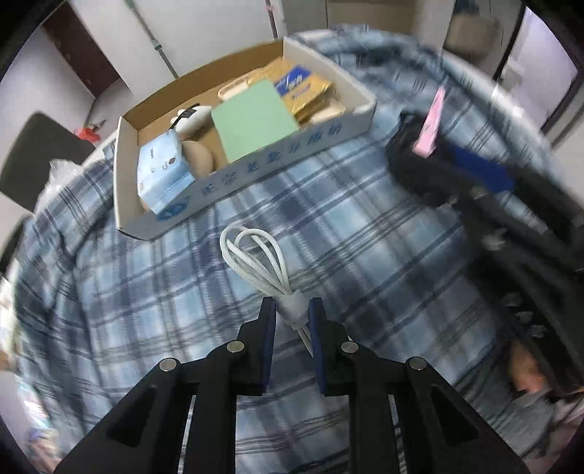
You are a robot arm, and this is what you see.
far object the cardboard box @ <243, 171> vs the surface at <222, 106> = surface at <222, 106>
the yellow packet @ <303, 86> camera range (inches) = 7.0
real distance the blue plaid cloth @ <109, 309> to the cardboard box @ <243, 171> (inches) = 7.7
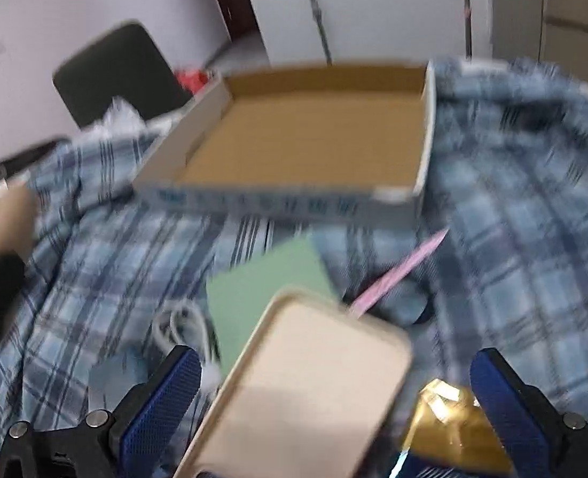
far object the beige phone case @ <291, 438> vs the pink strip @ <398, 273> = pink strip
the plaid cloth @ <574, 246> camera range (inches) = 6.2
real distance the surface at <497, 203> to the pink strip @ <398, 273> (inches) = 3.7
